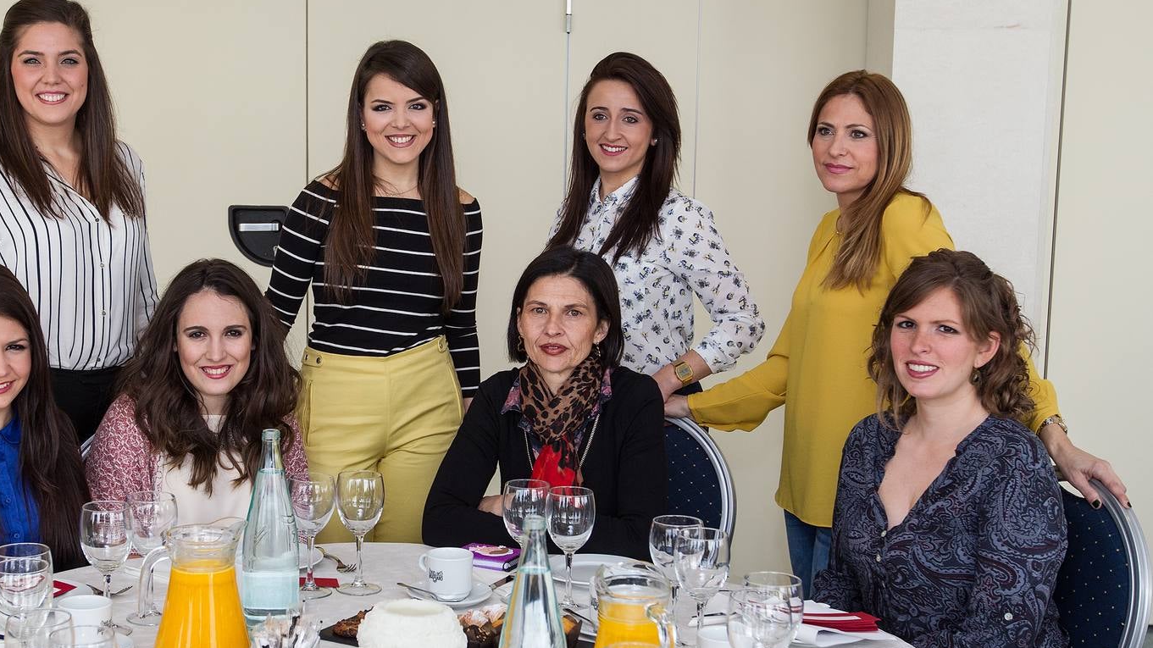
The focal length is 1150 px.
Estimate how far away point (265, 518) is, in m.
1.555
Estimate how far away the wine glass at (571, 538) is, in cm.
161.2
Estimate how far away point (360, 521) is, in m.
1.731
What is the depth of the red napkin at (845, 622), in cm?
156.7
